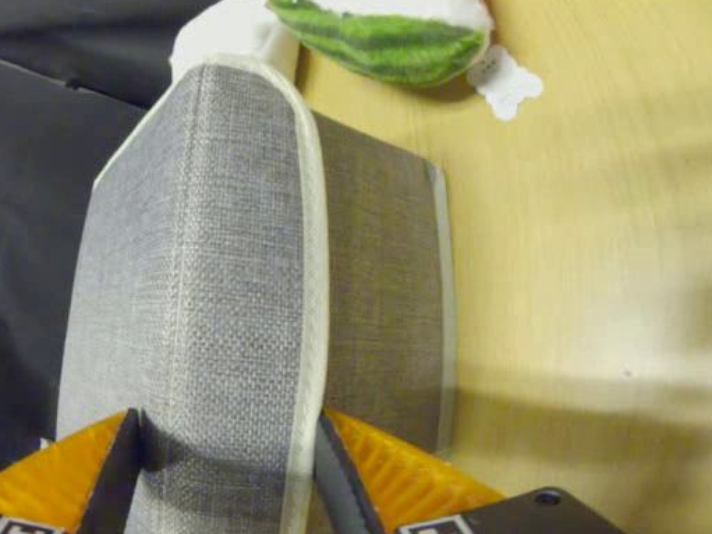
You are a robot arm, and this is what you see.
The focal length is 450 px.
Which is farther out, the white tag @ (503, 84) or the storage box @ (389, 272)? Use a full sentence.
Of the white tag @ (503, 84) and the storage box @ (389, 272), the camera is farther from the white tag.
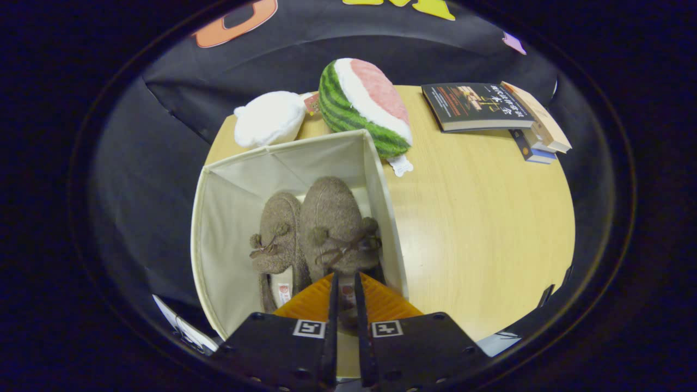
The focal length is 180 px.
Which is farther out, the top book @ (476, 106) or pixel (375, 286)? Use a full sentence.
Of the top book @ (476, 106) and pixel (375, 286), the camera is farther from the top book @ (476, 106).
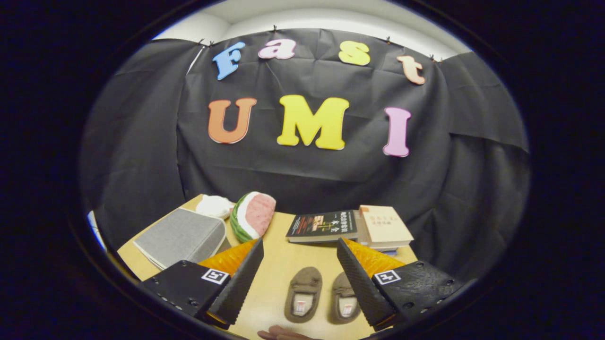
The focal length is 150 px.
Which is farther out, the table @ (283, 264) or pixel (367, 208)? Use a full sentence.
Of the table @ (283, 264) and pixel (367, 208), the camera is farther from pixel (367, 208).
